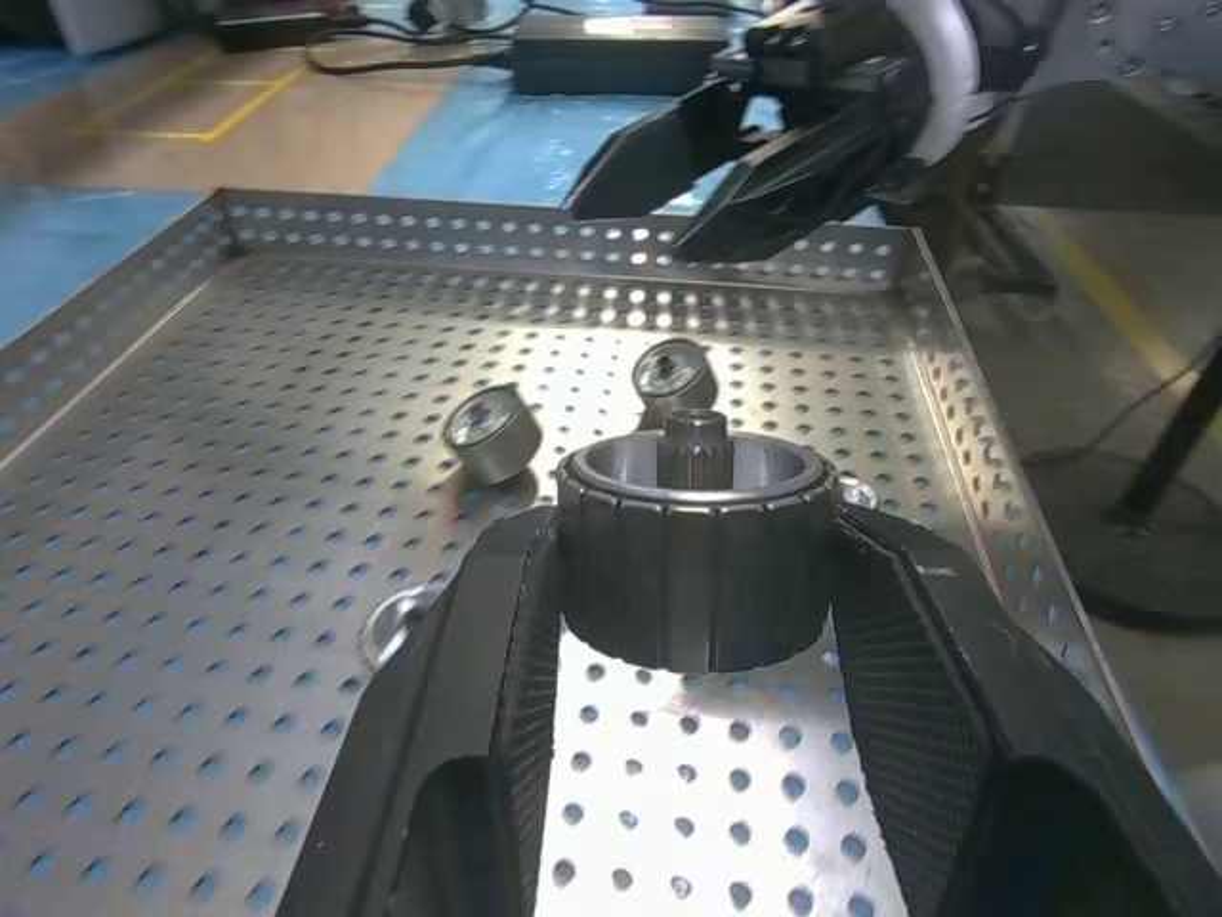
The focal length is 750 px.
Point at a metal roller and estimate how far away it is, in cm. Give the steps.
Location: (493, 434)
Edge pixels: (469, 397), (517, 473)
Size in pixels = sqrt((517 - 469)**2 + (473 - 397)**2) = 90 px
True size ~ 3.6 cm
Depth = focal length * true size / size in pixels = 750 * 3.6 / 90 = 30.0 cm
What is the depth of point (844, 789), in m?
0.205
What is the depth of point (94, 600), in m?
0.251
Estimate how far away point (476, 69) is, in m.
0.747
